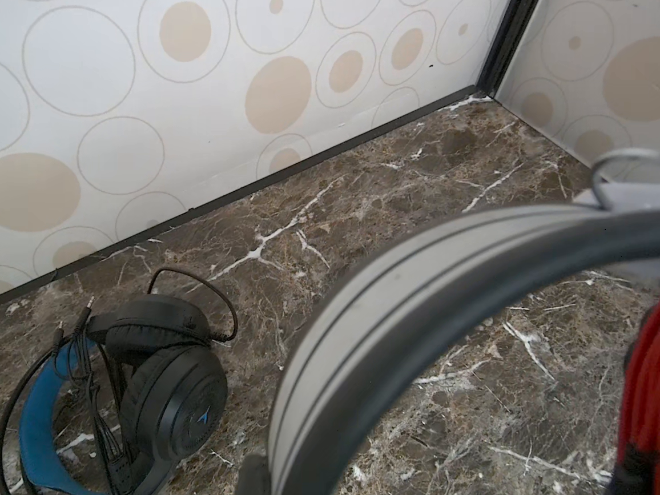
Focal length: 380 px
Tell which is farther away: pixel (382,333) or pixel (223,404). Pixel (223,404) lies farther out.
Depth to pixel (183,59), please. It's about 42.0 cm away.
Any idea how far pixel (141,49) is from pixel (169,189)? Around 18.1 cm, point to point.
